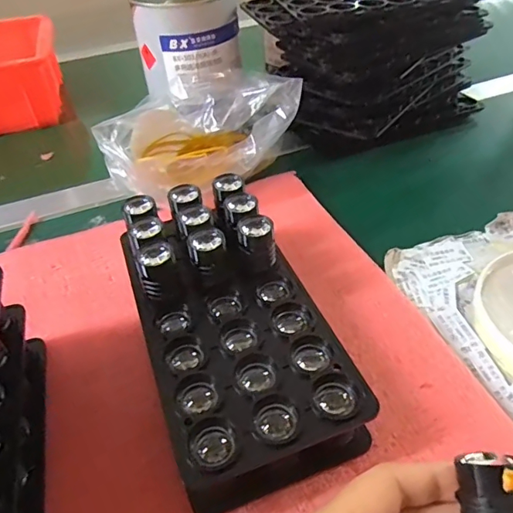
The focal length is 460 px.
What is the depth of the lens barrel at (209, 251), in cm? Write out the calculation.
Edge pixels: (207, 228), (207, 276)
Actual span ≈ 3.0 cm
Span in the image = 276 − 228 = 48 px
Depth = focal length × actual span / span in the image = 460 × 3.0 / 48 = 28.8 cm
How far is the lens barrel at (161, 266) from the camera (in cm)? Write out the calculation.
Edge pixels: (152, 243), (166, 299)
Actual span ≈ 3.6 cm
Span in the image = √((166 − 152)² + (299 − 243)²) = 58 px
Depth = focal length × actual span / span in the image = 460 × 3.6 / 58 = 28.6 cm
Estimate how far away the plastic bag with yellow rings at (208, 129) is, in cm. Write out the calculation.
Edge pixels: (97, 146), (302, 87)
Actual span ≈ 19.5 cm
Span in the image = √((302 − 97)² + (146 − 87)²) = 213 px
Depth = focal length × actual span / span in the image = 460 × 19.5 / 213 = 42.1 cm
